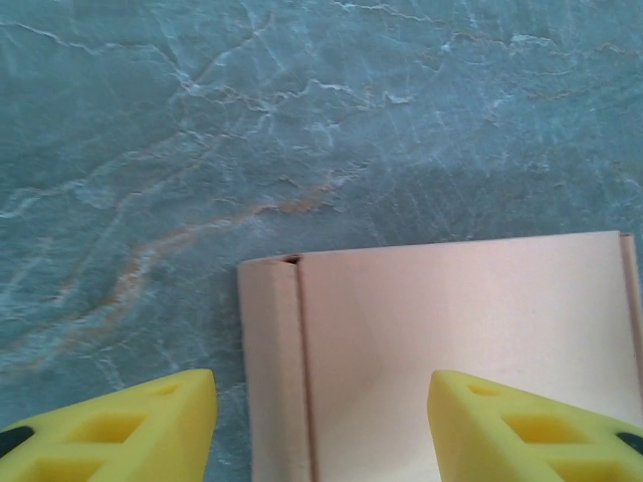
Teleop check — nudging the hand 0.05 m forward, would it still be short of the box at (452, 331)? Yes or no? No
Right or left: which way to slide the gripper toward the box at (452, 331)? That's right.
